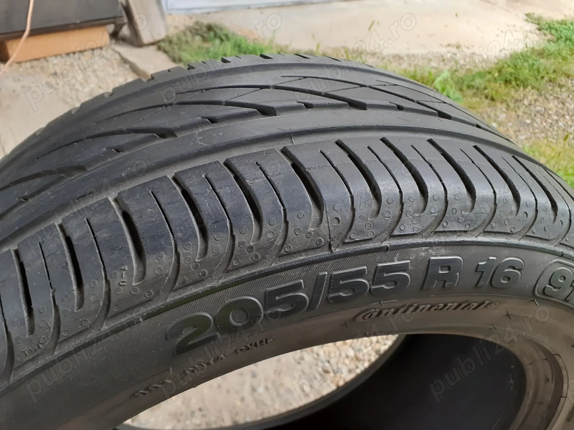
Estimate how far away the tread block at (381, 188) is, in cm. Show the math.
Endpoints: (358, 139), (365, 239)
Physical span: about 4.6 cm
Span in pixels = sqrt((365 - 358)^2 + (239 - 139)^2) = 100 px
Focal length: about 450 px
Depth = focal length * physical span / span in pixels = 450 * 4.6 / 100 = 20.7 cm
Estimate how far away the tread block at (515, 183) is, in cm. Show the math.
Endpoints: (493, 148), (500, 232)
Physical span: about 4.4 cm
Span in pixels = sqrt((500 - 493)^2 + (232 - 148)^2) = 84 px
Depth = focal length * physical span / span in pixels = 450 * 4.4 / 84 = 23.6 cm
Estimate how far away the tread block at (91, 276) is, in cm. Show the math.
Endpoints: (75, 226), (90, 325)
Physical span: about 4.3 cm
Span in pixels = sqrt((90 - 75)^2 + (325 - 226)^2) = 100 px
Depth = focal length * physical span / span in pixels = 450 * 4.3 / 100 = 19.4 cm
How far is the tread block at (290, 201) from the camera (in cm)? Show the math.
Endpoints: (274, 149), (302, 251)
Physical span: about 4.6 cm
Span in pixels = sqrt((302 - 274)^2 + (251 - 149)^2) = 106 px
Depth = focal length * physical span / span in pixels = 450 * 4.6 / 106 = 19.5 cm
